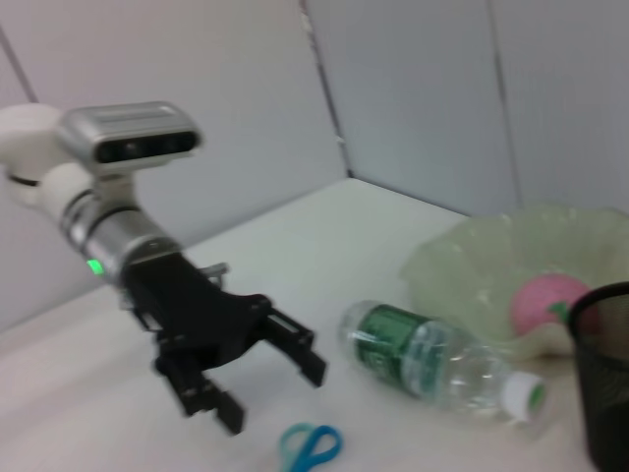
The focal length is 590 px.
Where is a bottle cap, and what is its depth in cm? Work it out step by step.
Position in the image: (523, 395)
Edge pixels: (514, 418), (531, 373)
Span in pixels = sqrt((531 - 514)^2 + (418 - 373)^2) = 48 px
Physical span: about 3.3 cm
Depth = focal length * physical span / span in pixels = 590 * 3.3 / 48 = 40.6 cm
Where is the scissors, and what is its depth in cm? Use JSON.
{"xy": [302, 456], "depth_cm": 45.4}
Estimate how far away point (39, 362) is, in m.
0.72
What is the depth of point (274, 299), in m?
0.70
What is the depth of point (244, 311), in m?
0.41
